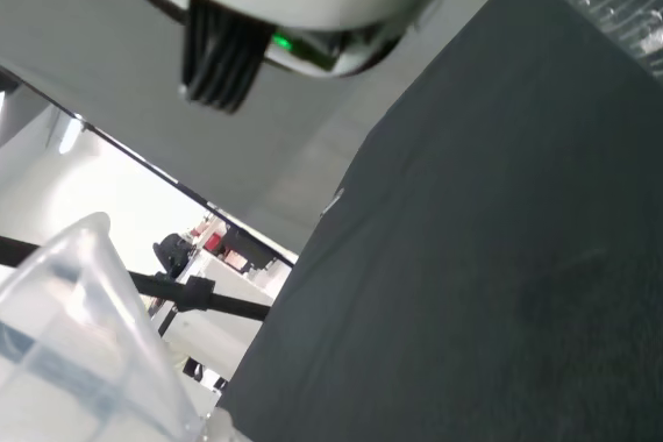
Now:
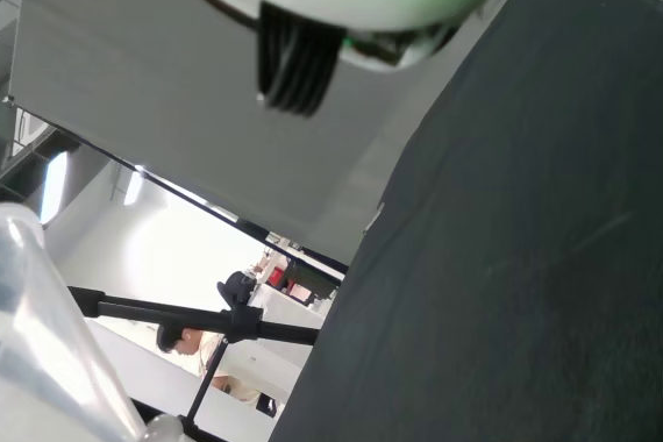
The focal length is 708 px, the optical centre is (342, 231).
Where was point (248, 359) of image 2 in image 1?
[181, 324]
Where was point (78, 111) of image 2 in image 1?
[27, 54]
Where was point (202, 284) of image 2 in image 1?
[136, 243]
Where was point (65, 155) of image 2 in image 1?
[3, 95]
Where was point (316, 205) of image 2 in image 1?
[265, 178]
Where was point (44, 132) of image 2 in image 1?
out of view
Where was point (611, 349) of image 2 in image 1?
[583, 371]
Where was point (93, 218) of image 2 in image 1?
[26, 163]
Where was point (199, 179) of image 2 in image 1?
[147, 139]
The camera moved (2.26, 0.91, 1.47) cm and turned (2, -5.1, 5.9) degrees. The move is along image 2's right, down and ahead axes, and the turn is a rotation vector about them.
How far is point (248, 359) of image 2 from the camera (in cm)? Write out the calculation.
In image 1: (181, 324)
Lens distortion: small
Without the rotation = (181, 324) rotated by (-2, 5.1, -5.9) degrees = (257, 360)
Parallax in x = 257 − 248 = 9 px, too small to triangulate
Estimated depth ≈ 250.0 cm
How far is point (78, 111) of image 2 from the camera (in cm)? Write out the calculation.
In image 1: (27, 54)
Lens distortion: small
Without the rotation = (27, 54) rotated by (-2, 5.1, -5.9) degrees = (87, 114)
Parallax in x = 87 − 78 = 9 px, too small to triangulate
Estimated depth ≈ 201.5 cm
